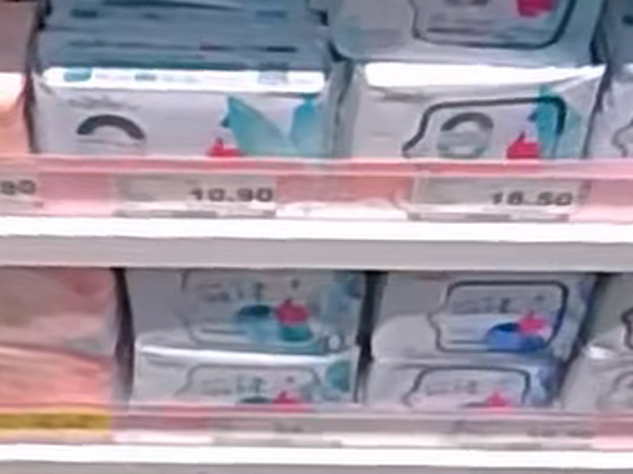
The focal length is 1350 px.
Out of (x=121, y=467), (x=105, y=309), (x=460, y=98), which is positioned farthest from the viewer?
(x=121, y=467)

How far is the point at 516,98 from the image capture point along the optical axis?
72.0 cm

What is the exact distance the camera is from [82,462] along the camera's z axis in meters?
0.978

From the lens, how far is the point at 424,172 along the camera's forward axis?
753 mm

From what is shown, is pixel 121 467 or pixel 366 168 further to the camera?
pixel 121 467

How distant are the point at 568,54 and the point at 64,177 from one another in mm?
282

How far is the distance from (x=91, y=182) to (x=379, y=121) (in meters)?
0.164

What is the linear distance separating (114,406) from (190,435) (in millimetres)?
61

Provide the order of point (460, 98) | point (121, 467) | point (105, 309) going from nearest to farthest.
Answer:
point (460, 98) → point (105, 309) → point (121, 467)

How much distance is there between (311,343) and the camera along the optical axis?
896 millimetres

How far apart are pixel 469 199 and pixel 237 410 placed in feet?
0.875

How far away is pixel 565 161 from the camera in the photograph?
0.762m

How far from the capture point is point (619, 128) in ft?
2.515

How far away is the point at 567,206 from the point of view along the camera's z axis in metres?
0.786

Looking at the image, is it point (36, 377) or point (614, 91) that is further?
point (36, 377)

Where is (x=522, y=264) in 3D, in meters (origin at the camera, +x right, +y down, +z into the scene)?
(0.120, 0.016, 0.800)

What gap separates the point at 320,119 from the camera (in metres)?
0.725

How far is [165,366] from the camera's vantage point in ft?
3.000

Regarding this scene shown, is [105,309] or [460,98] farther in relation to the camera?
[105,309]

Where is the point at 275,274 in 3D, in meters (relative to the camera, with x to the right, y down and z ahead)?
(-0.026, 0.023, 0.834)

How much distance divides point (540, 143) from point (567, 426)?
317mm

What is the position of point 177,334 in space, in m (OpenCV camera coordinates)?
(-0.091, 0.064, 0.884)

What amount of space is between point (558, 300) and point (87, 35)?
346 millimetres
